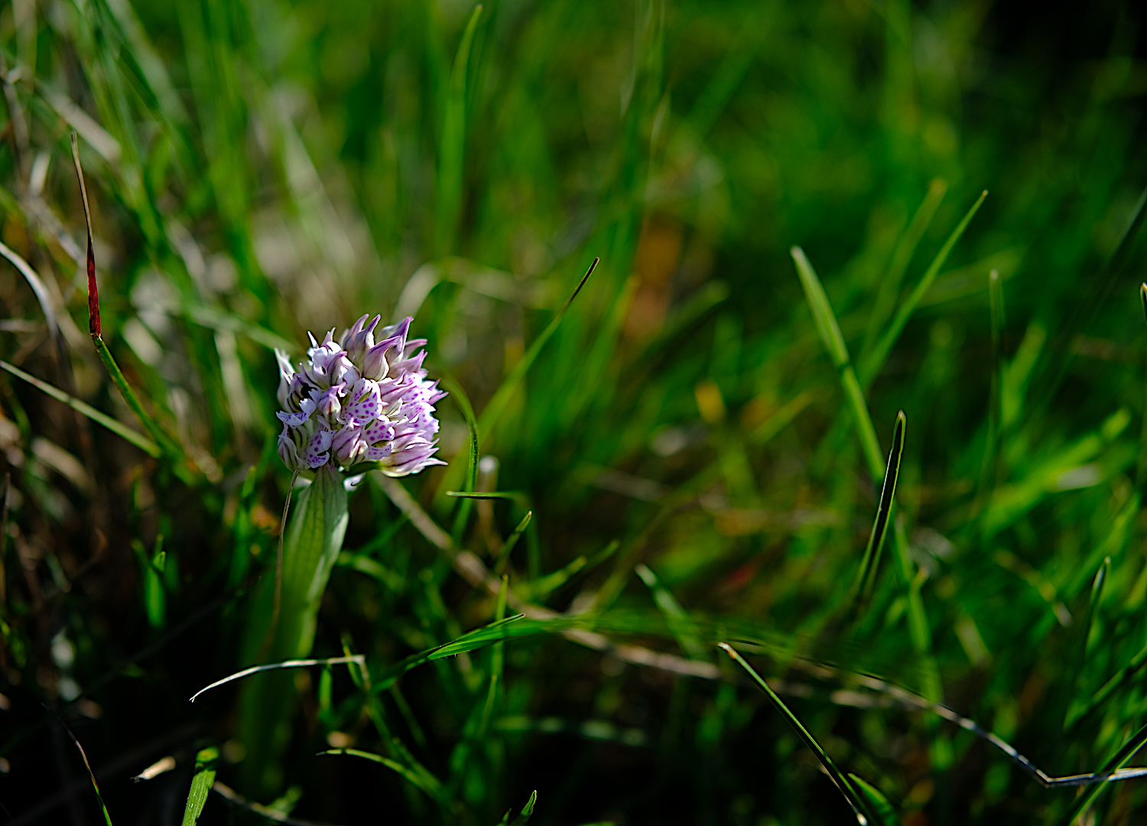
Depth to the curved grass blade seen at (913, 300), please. 20.5 cm
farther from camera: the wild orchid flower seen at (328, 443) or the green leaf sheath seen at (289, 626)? the green leaf sheath
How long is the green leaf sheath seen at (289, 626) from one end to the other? 6.3 cm
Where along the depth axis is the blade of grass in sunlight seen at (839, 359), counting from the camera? 20.6 cm
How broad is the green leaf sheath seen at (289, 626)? 1.2 cm
